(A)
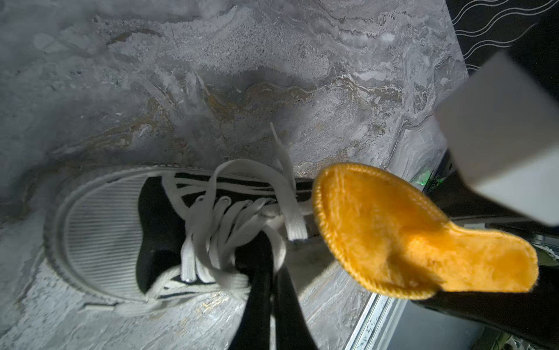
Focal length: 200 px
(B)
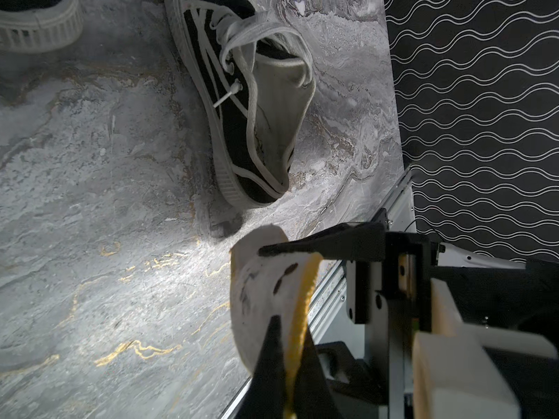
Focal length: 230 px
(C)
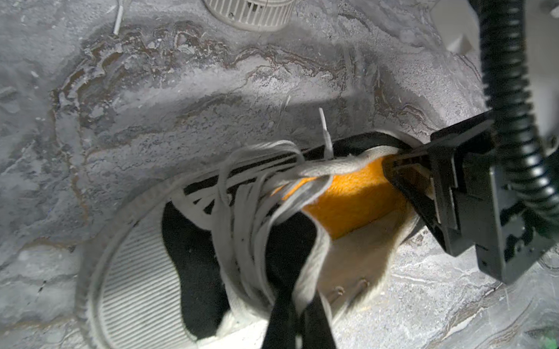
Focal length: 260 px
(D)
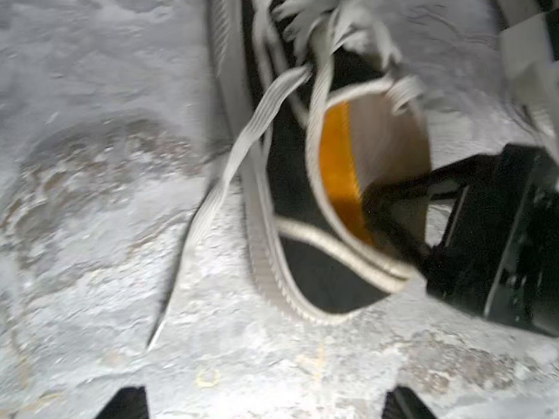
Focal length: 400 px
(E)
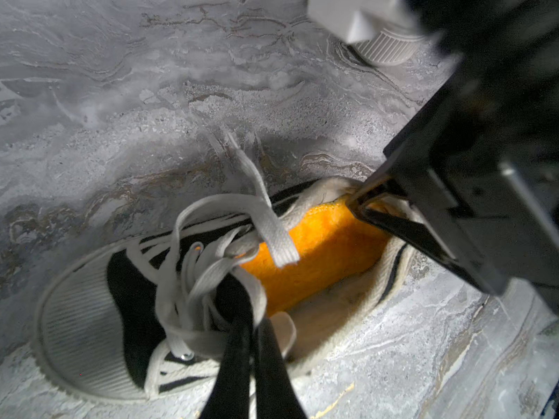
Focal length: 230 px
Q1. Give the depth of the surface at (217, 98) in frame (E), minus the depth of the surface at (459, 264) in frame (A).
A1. 8 cm.

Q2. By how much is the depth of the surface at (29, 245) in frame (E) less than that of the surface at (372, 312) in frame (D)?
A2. 15 cm.

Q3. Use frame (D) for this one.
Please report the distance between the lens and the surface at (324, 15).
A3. 22 cm.

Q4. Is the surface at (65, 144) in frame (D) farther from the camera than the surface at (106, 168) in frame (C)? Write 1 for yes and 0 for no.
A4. 1

